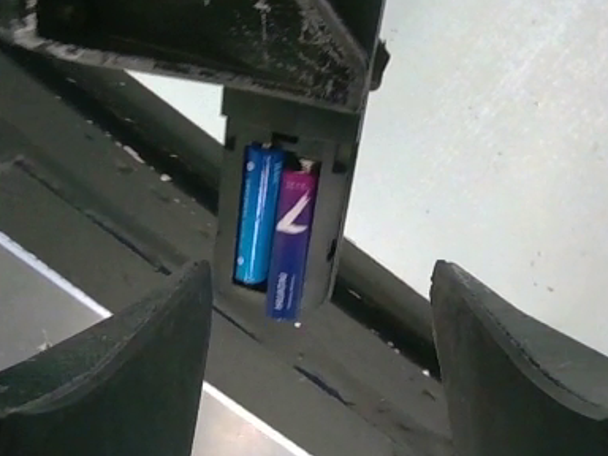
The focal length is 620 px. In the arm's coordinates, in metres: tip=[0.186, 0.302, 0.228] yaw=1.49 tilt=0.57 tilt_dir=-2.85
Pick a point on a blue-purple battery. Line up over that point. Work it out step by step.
Blue-purple battery: pixel (298, 187)
Spot straight below the gripper: (344, 224)
Offset right in the picture ≈ -0.013 m
Offset up in the picture ≈ 0.011 m
Picture right, in the arm's axes = (cos(yaw), sin(yaw)) = (cos(1.49), sin(1.49)) = (0.081, 0.997)
Picture up, in the arm's axes = (-sin(yaw), cos(yaw)) = (-0.997, 0.081)
Move = offset right × picture right + offset up × picture up = -0.013 × (0.081, 0.997) + 0.011 × (-0.997, 0.081) = (-0.012, -0.012) m
New position = tip + move = (0.186, 0.302) + (-0.012, -0.012) = (0.174, 0.290) m
Length of the move = √((-0.012)² + (-0.012)²) = 0.017 m
Lined up to begin with (within 0.02 m)? 0.017 < 0.02, so yes
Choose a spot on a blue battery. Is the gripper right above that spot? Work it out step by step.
Blue battery: pixel (263, 163)
Spot straight below the gripper: (344, 224)
Offset right in the picture ≈ -0.022 m
Offset up in the picture ≈ 0.017 m
Picture right, in the arm's axes = (cos(yaw), sin(yaw)) = (cos(1.49), sin(1.49)) = (0.081, 0.997)
Picture up, in the arm's axes = (-sin(yaw), cos(yaw)) = (-0.997, 0.081)
Move = offset right × picture right + offset up × picture up = -0.022 × (0.081, 0.997) + 0.017 × (-0.997, 0.081) = (-0.019, -0.021) m
New position = tip + move = (0.186, 0.302) + (-0.019, -0.021) = (0.167, 0.281) m
Length of the move = √((-0.019)² + (-0.021)²) = 0.028 m
Lined up (within 0.02 m)? 0.028 ≥ 0.02, so no
